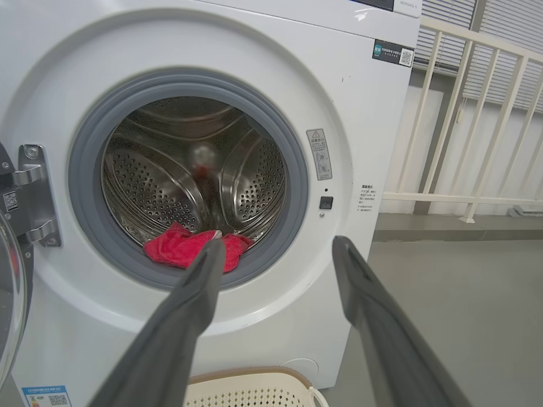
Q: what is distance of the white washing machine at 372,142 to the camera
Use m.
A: Roughly 0.421 metres.
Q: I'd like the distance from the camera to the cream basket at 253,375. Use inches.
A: Roughly 19.9 inches.
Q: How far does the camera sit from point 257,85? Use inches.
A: Roughly 15.0 inches.
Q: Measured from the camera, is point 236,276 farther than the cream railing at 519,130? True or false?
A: False.
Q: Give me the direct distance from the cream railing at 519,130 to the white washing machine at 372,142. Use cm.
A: Roughly 192.2 centimetres.
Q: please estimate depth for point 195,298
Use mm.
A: Roughly 77 millimetres.
